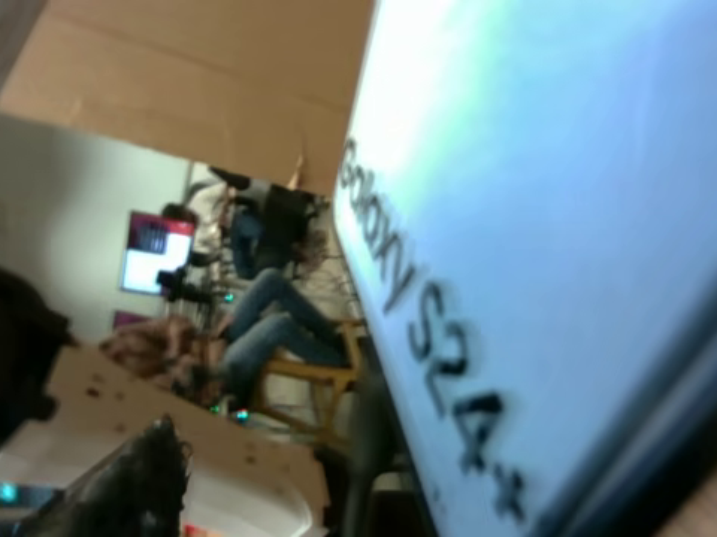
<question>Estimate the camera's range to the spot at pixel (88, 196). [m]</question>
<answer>around 3.414 metres</answer>
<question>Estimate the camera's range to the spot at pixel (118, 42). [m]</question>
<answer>around 0.734 metres</answer>
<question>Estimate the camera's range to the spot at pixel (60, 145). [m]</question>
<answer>around 3.327 metres</answer>
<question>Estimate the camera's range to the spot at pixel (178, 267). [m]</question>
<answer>around 2.827 metres</answer>
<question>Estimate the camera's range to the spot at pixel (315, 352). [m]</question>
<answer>around 1.968 metres</answer>
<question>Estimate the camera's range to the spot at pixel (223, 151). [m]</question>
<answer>around 0.814 metres</answer>
